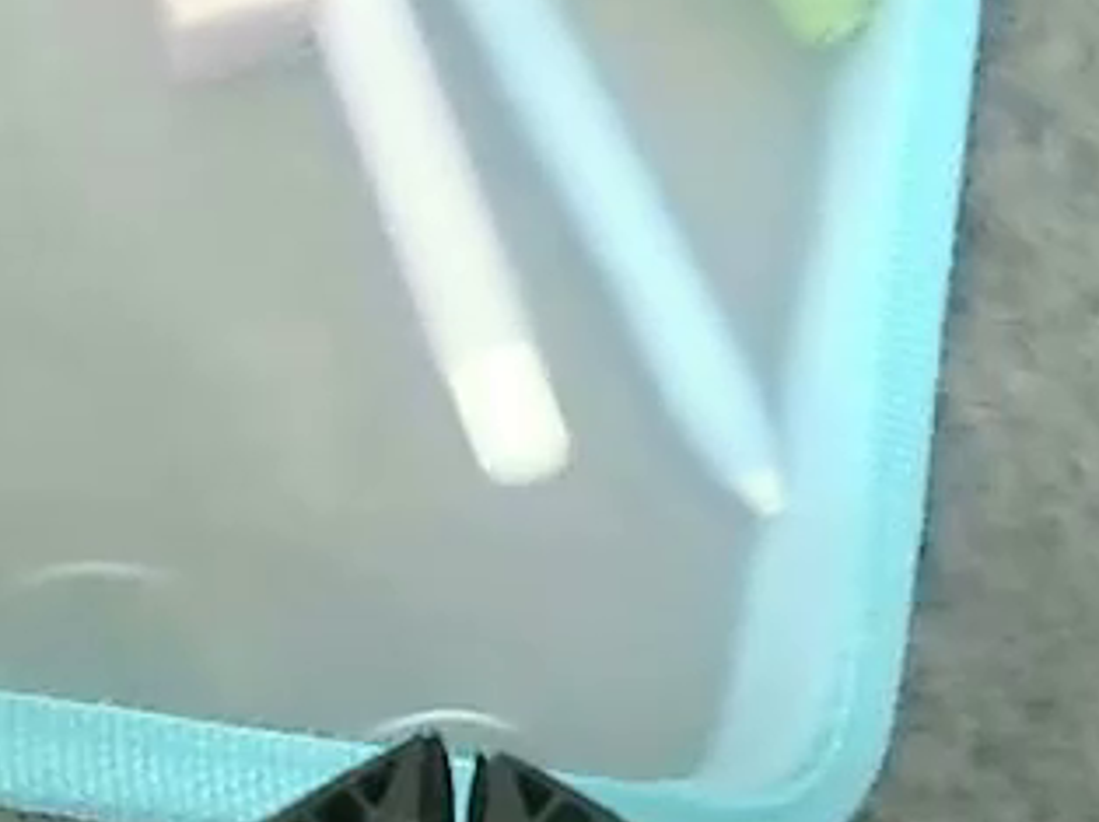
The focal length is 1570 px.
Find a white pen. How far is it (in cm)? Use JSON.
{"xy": [379, 57], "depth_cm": 19.0}
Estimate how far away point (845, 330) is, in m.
0.19
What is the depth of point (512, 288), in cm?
19.0
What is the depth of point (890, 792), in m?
0.19
